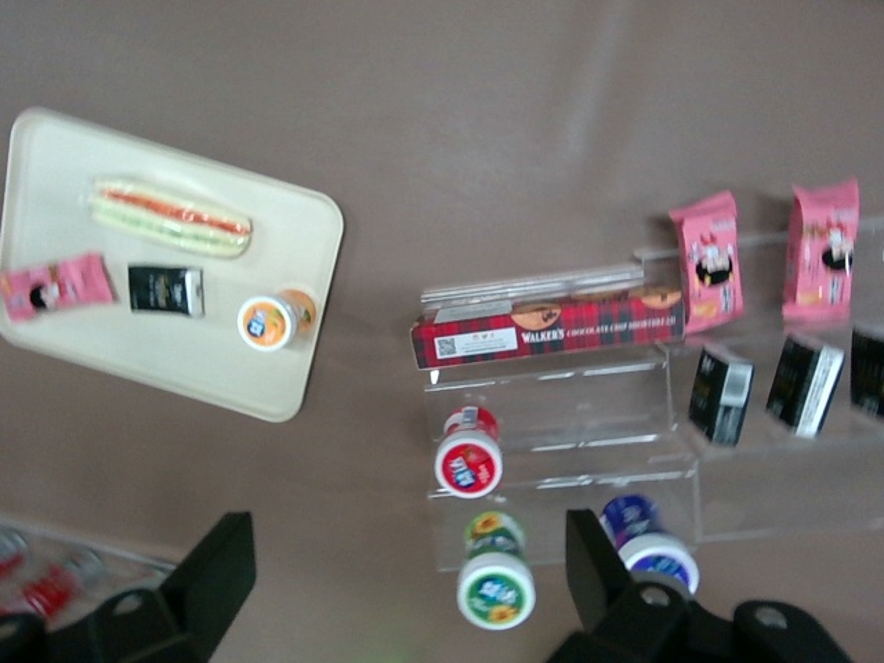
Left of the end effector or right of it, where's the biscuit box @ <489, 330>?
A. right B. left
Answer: A.
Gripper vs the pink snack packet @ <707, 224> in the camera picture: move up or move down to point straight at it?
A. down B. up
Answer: B.
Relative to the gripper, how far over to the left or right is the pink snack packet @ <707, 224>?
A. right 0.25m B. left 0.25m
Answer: A.
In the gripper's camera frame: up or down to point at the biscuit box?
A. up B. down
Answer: A.
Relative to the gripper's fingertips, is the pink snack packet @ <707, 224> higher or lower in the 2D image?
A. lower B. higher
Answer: B.
